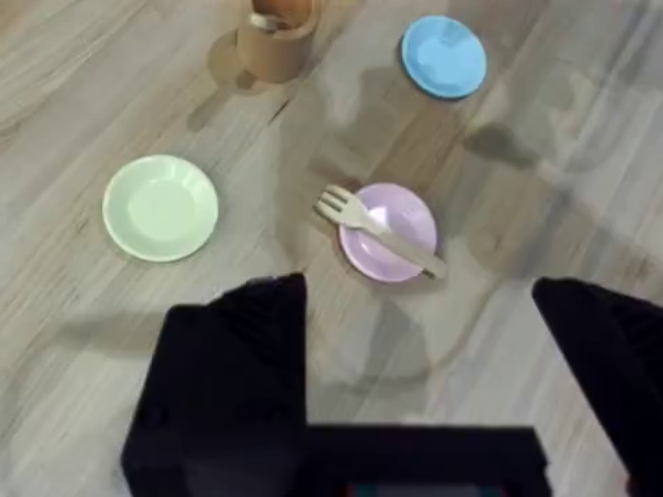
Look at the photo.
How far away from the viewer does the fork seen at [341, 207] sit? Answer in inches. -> Around 14.9 in.
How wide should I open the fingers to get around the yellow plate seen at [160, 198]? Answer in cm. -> Around 7.9 cm.
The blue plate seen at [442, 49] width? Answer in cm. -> Around 7.9 cm.
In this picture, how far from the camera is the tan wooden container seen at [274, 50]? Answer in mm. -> Around 370 mm.
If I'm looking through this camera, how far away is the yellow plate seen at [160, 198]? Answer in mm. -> Around 366 mm.
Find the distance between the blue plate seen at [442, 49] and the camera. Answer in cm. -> Around 44.6 cm.
